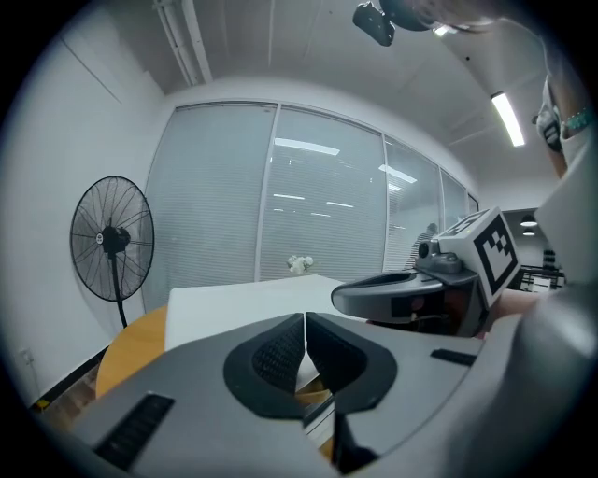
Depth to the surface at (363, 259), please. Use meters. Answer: 1.114 m
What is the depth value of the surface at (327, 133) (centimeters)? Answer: 105.7 cm
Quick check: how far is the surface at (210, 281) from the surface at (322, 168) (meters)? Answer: 1.230 m
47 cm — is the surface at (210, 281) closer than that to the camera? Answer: No
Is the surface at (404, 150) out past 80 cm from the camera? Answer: Yes
